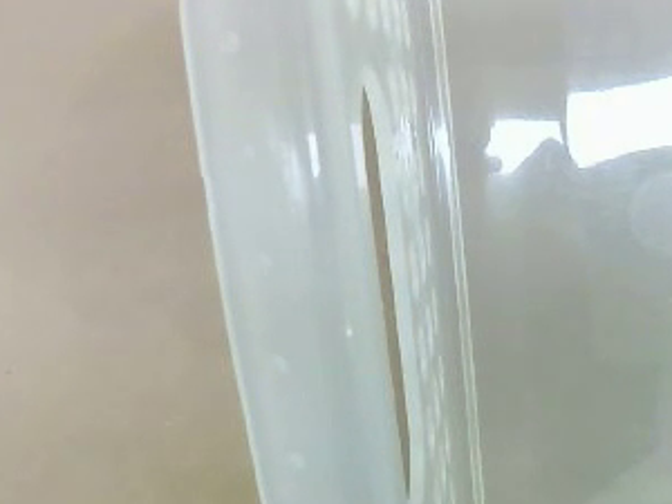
Where along the depth axis is the spot at <534, 476>, counting from the camera? I need it in metres. Answer: about 0.175 metres
Find out if the spot at <614, 290> is farther than 0.09 metres from the camera Answer: yes
How far does the spot at <437, 23> lie from the point of view of this shot? I need it in metres. Answer: about 0.154 metres
Which is at a greater distance from the camera, the spot at <617, 308> or the spot at <240, 34>? Answer: the spot at <617, 308>
Tell me the distance from the viewpoint to the spot at <585, 276>. I need it in metres. Answer: about 0.160 metres
Estimate, in the real 3D scene, the distance from the spot at <534, 476> to the spot at <240, 34>. I need it in metres. Answer: about 0.139 metres
At what distance from the camera does the spot at <469, 106> appear? I need it in metres. Answer: about 0.157 metres
